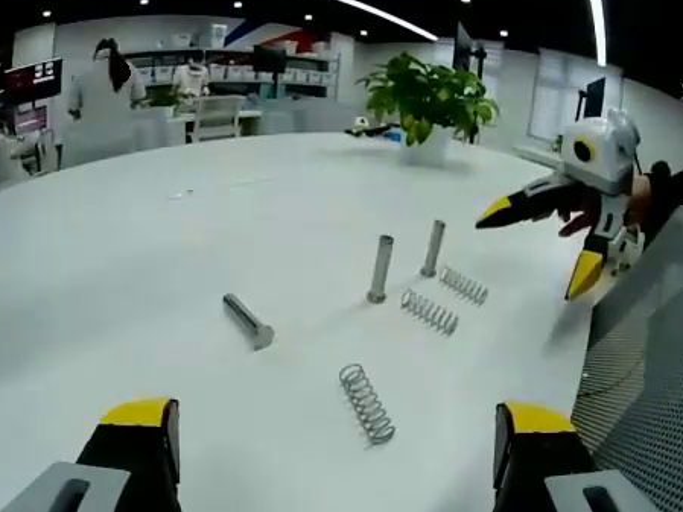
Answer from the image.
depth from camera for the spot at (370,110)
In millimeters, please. Maybe 906 mm.
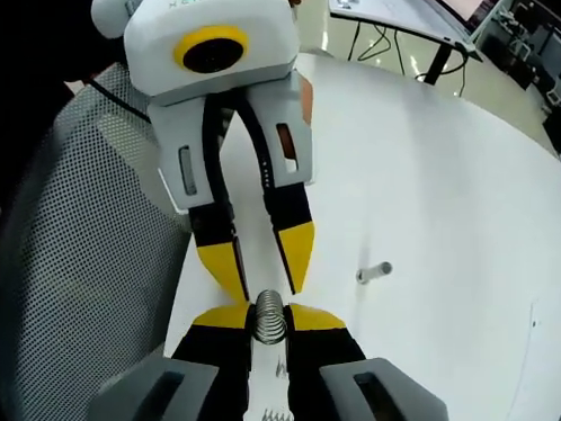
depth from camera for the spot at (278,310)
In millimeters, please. Maybe 118 mm.
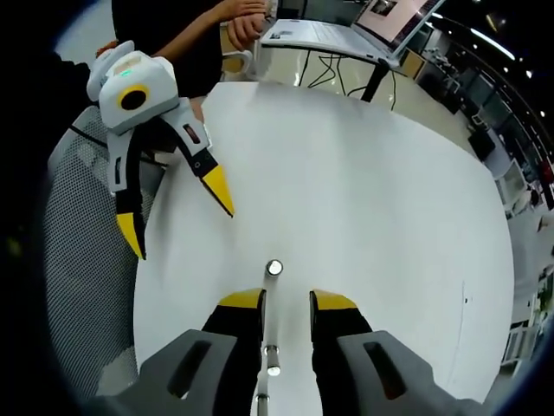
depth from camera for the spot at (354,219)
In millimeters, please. Maybe 243 mm.
